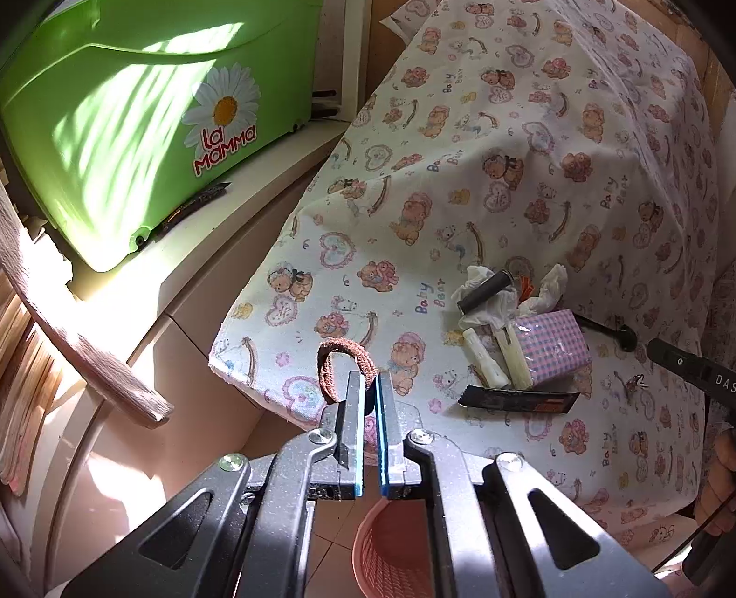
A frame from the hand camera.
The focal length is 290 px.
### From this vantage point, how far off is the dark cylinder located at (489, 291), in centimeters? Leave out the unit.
21

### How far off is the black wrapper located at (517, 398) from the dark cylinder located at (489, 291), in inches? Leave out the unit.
3

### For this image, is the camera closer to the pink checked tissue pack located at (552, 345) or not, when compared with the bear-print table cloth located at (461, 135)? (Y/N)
Y.

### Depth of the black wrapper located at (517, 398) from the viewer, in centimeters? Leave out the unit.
17

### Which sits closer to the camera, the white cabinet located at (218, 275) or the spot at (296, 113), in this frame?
white cabinet located at (218, 275)

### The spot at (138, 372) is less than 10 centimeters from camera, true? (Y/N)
N.

